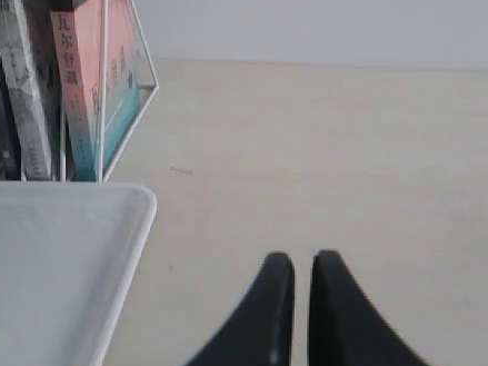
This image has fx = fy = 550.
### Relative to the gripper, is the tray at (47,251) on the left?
Yes.

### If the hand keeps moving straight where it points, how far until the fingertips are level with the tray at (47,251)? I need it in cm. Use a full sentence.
Moving straight along its axis, the tool tip reaches the level of the tray at (47,251) after 23.8 centimeters.

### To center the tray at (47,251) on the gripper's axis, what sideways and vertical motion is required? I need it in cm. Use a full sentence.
Aligning the claw with the tray at (47,251) in the end effector's frame takes 18.0 centimeters left and 13.3 centimeters down.

